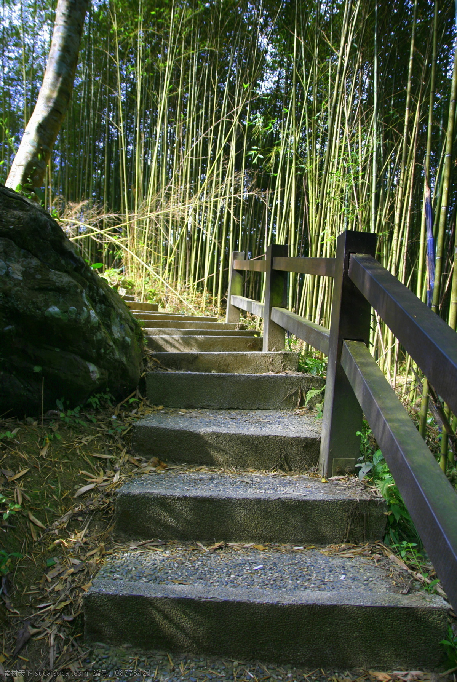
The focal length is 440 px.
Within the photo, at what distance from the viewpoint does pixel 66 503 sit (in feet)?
5.16

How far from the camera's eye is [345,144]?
11.8 feet

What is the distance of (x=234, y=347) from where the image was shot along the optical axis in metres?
3.03

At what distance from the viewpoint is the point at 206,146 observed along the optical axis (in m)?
5.80

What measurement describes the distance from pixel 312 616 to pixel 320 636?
0.07 metres

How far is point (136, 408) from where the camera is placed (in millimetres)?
2150

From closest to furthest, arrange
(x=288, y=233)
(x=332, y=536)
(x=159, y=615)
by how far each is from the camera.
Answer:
(x=159, y=615) < (x=332, y=536) < (x=288, y=233)

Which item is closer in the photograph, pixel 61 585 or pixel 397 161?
pixel 61 585

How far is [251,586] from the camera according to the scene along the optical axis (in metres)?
1.31

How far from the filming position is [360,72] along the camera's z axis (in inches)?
135

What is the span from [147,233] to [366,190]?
2.73 metres

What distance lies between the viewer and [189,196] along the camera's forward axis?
18.2 ft

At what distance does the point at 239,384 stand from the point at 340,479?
0.75 meters

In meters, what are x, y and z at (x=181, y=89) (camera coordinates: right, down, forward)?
(-0.58, -3.06, 5.31)

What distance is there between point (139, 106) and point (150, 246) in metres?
1.93

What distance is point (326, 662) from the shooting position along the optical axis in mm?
1246

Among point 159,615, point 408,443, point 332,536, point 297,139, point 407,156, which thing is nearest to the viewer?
point 408,443

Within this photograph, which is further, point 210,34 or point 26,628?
point 210,34

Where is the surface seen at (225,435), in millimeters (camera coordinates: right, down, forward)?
(-12, 404, 1870)

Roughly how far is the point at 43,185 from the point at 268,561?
638 centimetres

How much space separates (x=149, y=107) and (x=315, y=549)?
6618 mm

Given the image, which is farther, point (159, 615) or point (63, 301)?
point (63, 301)

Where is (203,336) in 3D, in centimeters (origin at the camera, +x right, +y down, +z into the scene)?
(-17, -3, 298)
